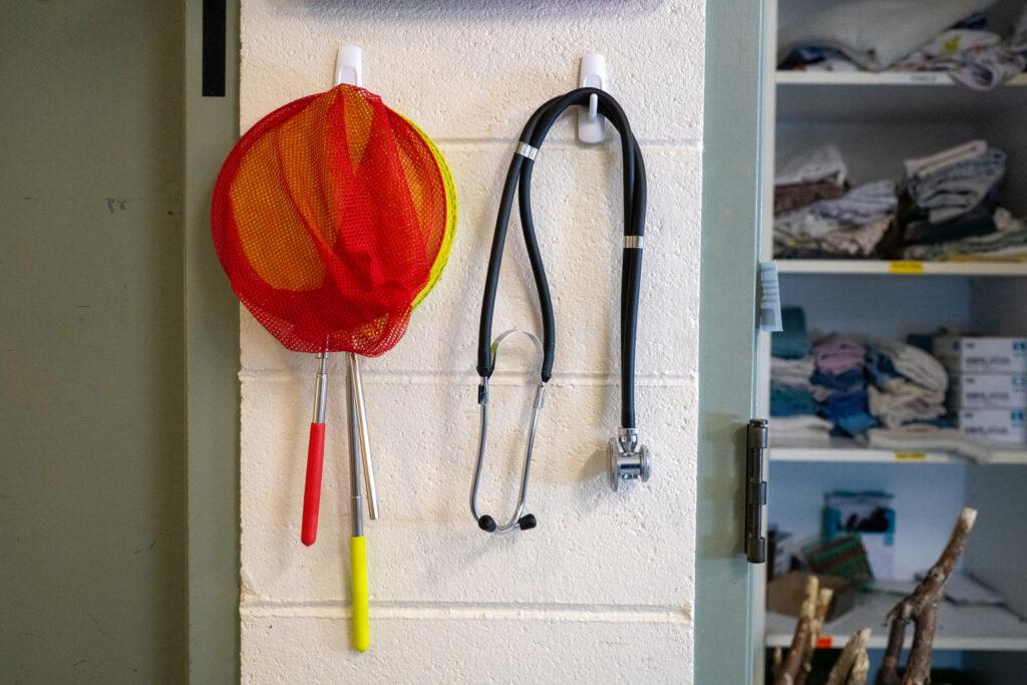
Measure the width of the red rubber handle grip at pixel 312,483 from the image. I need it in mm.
11 mm.
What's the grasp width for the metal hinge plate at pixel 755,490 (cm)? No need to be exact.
2 cm.
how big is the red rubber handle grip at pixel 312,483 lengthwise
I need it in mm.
104 mm.
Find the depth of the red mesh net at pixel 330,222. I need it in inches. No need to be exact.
28 in.
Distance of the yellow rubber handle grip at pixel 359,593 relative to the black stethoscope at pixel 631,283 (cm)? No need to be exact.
36 cm.
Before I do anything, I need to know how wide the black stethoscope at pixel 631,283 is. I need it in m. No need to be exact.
0.13 m.
